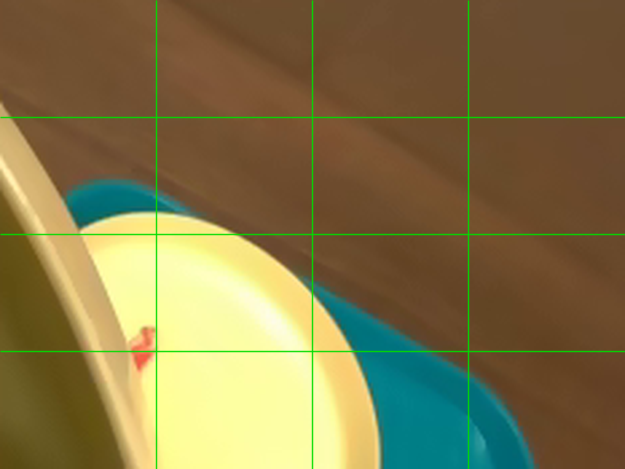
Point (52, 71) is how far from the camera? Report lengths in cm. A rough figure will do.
Looks like 47 centimetres.
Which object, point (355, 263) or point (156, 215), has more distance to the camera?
It would be point (355, 263).
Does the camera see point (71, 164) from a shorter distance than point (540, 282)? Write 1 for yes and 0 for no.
1
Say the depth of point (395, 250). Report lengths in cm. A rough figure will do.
57 centimetres from the camera.
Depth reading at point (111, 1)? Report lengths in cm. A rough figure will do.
Its depth is about 54 centimetres.
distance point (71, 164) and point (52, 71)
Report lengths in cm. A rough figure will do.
About 7 centimetres.
